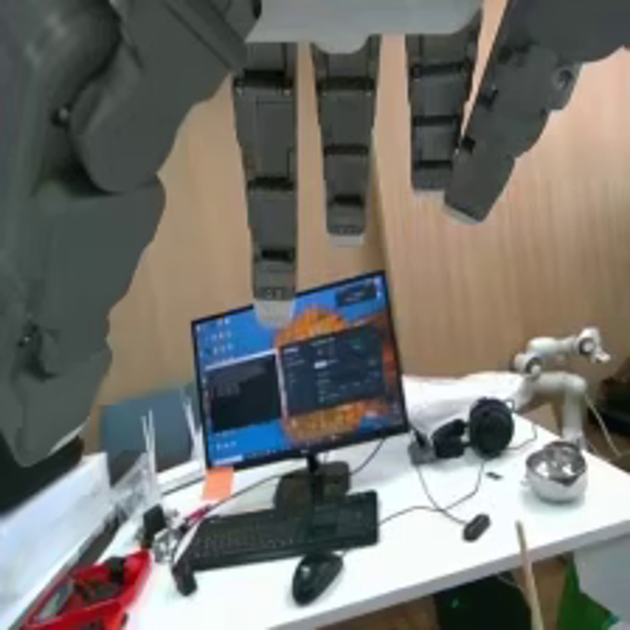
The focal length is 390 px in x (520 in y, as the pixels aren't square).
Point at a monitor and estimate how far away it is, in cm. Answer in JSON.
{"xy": [327, 378], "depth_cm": 100.2}
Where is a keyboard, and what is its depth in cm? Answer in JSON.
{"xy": [350, 521], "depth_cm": 81.5}
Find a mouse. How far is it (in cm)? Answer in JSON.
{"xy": [316, 572], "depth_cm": 67.0}
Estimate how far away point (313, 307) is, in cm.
101.9
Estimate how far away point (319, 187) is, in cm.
256.9
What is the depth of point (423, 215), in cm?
251.5
